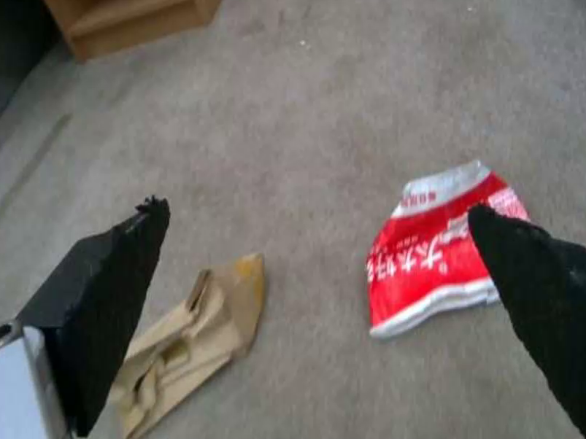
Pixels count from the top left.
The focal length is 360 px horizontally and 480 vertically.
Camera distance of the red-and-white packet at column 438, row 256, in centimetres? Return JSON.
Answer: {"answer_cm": 34.2}
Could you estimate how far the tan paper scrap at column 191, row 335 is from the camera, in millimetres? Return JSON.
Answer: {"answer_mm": 338}
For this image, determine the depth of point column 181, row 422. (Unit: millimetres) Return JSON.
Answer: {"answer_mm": 342}
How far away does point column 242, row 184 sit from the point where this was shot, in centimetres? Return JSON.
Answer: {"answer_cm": 50.3}
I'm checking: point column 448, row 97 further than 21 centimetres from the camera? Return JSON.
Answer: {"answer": true}
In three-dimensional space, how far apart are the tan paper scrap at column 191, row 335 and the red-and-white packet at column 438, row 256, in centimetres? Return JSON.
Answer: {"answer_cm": 24.2}
